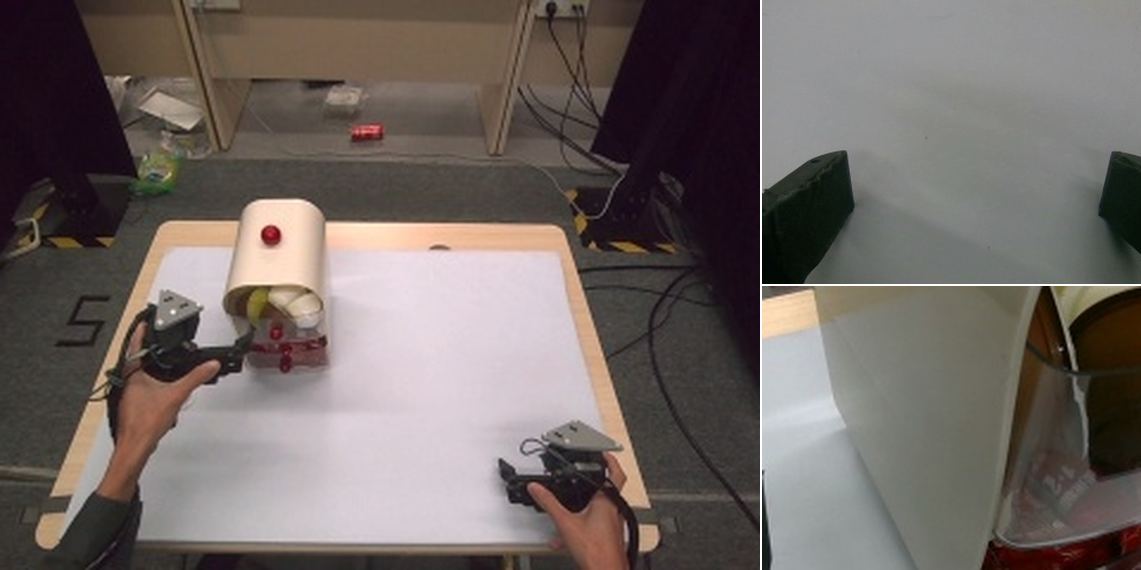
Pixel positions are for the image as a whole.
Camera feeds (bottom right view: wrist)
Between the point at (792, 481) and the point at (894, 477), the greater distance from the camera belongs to the point at (792, 481).
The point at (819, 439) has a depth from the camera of 27.4 centimetres.
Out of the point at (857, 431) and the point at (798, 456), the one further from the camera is the point at (798, 456).
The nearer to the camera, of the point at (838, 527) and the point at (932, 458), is the point at (932, 458).
